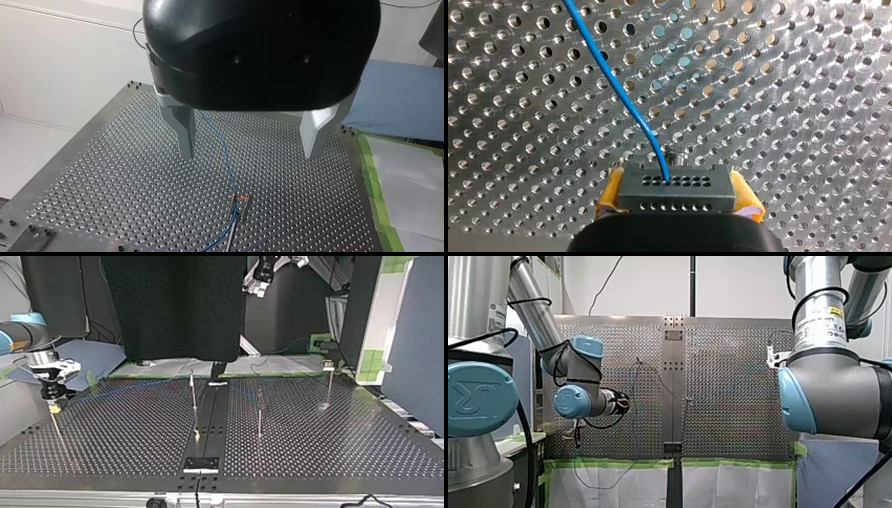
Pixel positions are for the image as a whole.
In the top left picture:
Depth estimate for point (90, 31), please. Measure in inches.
Depth: 61.6 in.
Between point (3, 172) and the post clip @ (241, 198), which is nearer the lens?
The post clip @ (241, 198) is nearer the lens.
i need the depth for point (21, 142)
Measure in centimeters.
Point (21, 142) sits about 181.3 cm away.
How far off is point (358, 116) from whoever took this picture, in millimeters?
I'd say 1188 mm.
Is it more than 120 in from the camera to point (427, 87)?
no
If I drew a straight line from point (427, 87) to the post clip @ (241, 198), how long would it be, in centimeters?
Approximately 103.4 cm.
